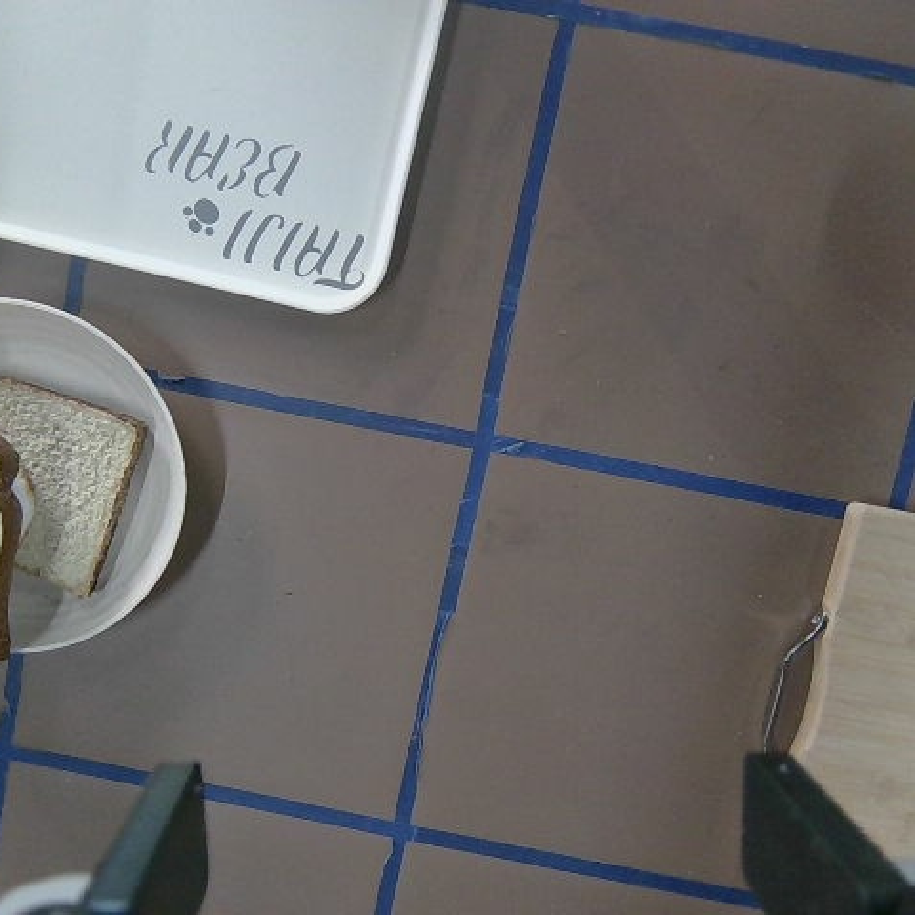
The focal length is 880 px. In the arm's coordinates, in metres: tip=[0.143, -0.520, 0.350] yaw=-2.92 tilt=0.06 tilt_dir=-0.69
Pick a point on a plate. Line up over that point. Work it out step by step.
Plate: pixel (14, 338)
Where the gripper would land: (449, 532)
Error right in the picture ≈ -0.243 m
Error up in the picture ≈ 0.114 m
Picture right, in the arm's axes = (cos(yaw), sin(yaw)) = (cos(-2.92), sin(-2.92)) = (-0.976, -0.220)
Picture up, in the arm's axes = (-sin(yaw), cos(yaw)) = (0.220, -0.976)
Move = error right * picture right + error up * picture up = -0.243 * (-0.976, -0.220) + 0.114 * (0.220, -0.976) = (0.262, -0.058) m
Goal = tip + move = (0.143, -0.520) + (0.262, -0.058) = (0.405, -0.578) m
Distance to move = sqrt(0.262^2 + (-0.058)^2) = 0.268 m
Lined up before moving (within 0.02 m)? 0.268 >= 0.02, so no
